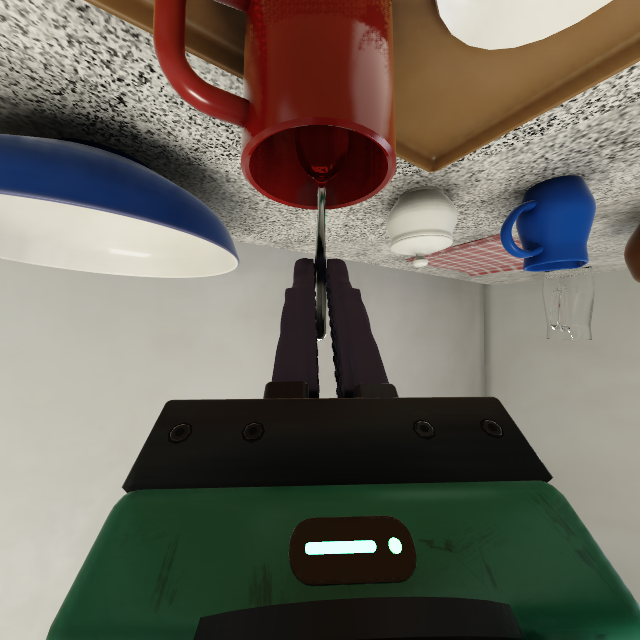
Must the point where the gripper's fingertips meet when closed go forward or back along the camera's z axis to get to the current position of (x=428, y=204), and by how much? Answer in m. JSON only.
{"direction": "forward", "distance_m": 0.150}

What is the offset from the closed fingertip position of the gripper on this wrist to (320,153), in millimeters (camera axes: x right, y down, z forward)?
(0, -63, -16)

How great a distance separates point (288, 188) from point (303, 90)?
71 millimetres

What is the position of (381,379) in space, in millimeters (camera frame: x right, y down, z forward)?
(19, 18, 83)

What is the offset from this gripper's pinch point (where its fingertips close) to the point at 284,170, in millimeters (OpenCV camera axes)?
(-23, -65, 5)

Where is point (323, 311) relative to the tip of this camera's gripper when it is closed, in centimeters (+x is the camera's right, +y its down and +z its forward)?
(0.2, 2.5, 0.7)

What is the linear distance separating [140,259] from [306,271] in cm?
39.9

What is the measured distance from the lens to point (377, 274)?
90.7 cm

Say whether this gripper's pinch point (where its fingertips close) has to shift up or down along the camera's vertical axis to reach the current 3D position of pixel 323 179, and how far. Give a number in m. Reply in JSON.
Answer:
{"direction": "up", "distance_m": 0.046}

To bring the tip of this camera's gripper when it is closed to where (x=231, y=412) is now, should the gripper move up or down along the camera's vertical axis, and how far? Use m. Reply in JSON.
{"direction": "down", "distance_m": 0.051}

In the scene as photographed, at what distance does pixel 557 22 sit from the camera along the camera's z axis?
13.9 centimetres

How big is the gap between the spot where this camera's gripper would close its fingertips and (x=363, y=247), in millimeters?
456

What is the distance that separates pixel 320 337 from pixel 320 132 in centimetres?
11.9

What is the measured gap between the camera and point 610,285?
0.925 metres

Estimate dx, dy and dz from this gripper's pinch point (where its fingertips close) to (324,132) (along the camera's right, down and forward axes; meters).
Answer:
(0.003, -0.073, -0.018)

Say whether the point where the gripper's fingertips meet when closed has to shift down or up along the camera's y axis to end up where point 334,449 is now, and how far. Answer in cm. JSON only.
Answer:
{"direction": "down", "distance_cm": 5.7}

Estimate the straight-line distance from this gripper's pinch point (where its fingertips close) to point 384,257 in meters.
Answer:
0.551

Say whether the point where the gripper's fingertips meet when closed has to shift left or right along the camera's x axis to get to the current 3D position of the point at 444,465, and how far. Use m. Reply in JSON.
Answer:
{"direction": "right", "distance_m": 0.024}

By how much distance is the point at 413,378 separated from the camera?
0.995 m

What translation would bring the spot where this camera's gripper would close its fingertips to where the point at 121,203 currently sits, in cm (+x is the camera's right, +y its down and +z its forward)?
(-14.4, -5.4, 2.8)
